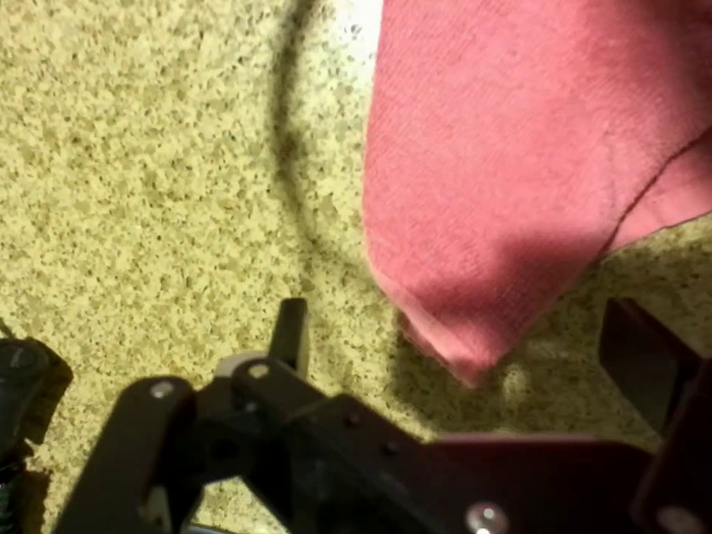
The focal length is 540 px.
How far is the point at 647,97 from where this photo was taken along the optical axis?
0.654ft

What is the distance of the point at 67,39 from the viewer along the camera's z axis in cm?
25.9

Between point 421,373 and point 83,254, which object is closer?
point 421,373

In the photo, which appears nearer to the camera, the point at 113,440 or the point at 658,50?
the point at 113,440

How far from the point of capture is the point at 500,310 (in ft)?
0.726

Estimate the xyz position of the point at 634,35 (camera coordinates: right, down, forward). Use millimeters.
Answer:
(100, -83, 197)

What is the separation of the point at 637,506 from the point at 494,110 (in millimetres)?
170

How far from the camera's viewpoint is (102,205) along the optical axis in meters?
0.276

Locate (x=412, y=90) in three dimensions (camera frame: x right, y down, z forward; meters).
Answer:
(0.023, -0.071, 0.219)

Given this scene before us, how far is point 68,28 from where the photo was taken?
258 millimetres

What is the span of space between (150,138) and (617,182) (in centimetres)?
20.7

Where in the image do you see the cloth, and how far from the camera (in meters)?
[495,163], 0.219 meters

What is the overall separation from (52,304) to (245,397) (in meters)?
0.240

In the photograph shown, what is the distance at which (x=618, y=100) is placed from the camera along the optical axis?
203 millimetres

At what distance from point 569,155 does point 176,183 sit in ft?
0.580

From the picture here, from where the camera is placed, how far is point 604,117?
0.675 ft

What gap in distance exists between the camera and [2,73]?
27.3 cm

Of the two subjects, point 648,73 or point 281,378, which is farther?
point 648,73
